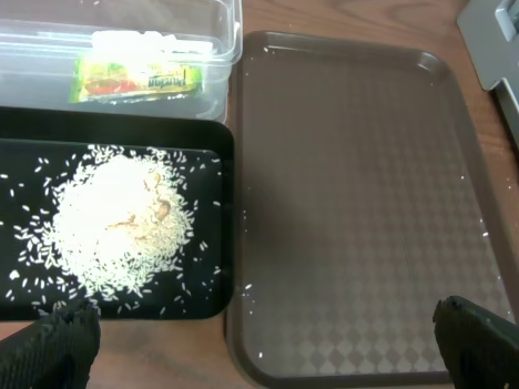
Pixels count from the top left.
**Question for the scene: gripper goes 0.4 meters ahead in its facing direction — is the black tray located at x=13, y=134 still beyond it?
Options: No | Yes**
No

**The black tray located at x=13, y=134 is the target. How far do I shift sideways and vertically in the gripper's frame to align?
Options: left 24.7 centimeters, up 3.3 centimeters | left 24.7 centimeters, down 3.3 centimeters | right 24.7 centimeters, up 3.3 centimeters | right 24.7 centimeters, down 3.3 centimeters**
left 24.7 centimeters, down 3.3 centimeters

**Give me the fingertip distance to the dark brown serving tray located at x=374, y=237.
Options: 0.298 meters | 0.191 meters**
0.298 meters

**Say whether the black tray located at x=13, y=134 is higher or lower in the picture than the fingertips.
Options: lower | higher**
higher

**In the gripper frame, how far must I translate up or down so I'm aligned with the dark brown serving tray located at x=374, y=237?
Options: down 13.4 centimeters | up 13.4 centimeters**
down 13.4 centimeters

